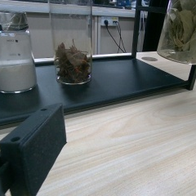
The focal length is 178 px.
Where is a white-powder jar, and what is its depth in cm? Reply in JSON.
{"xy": [8, 51], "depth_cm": 22.8}
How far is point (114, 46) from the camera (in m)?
1.77
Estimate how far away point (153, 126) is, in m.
0.23
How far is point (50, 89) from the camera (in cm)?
28.0
